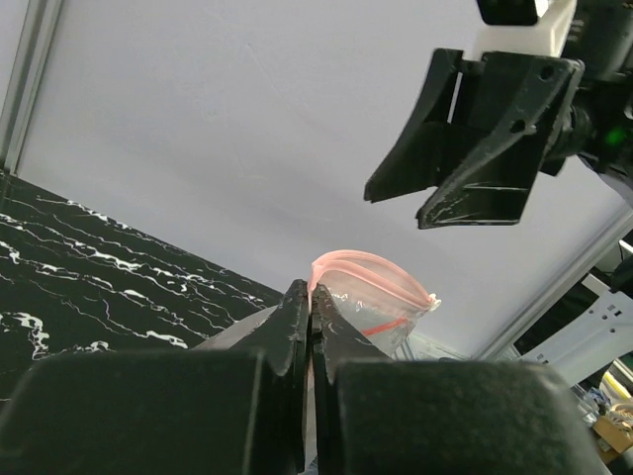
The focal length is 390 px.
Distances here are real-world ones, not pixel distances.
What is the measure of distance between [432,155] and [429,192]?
1.436ft

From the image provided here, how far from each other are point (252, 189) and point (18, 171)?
1.237 feet

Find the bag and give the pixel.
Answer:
(381, 302)

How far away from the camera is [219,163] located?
2.147 ft

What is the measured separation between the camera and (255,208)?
697mm

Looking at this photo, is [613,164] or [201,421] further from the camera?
[613,164]

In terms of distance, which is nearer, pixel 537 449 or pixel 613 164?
pixel 537 449

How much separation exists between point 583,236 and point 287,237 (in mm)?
621

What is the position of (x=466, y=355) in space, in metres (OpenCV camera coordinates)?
(0.361, 0.279, 0.933)

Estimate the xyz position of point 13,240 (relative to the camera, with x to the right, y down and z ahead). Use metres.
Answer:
(-0.379, 0.000, 0.474)

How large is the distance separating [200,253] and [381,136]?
378 millimetres

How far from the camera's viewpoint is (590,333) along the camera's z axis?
477 mm

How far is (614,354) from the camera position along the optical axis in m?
0.459

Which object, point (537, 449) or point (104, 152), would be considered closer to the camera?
point (537, 449)

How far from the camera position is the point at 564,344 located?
0.495 m

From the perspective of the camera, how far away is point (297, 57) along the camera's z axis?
1.943 ft

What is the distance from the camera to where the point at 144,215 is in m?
0.677

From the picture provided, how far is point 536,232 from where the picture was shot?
2.584 ft
